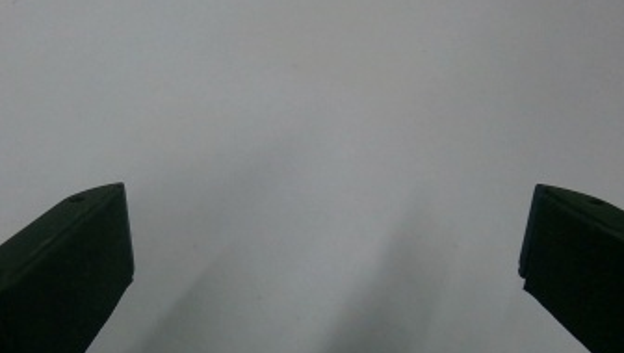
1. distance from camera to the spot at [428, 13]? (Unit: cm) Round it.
The depth is 24 cm.
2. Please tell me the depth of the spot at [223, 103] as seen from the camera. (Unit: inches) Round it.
About 7 in.
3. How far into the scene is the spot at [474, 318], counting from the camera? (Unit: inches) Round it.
It's roughly 5 in from the lens.
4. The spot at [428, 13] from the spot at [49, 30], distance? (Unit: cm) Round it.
Around 20 cm, point to point.
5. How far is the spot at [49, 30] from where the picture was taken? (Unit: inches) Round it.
That's 7 in.
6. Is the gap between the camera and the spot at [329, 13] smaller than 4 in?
no
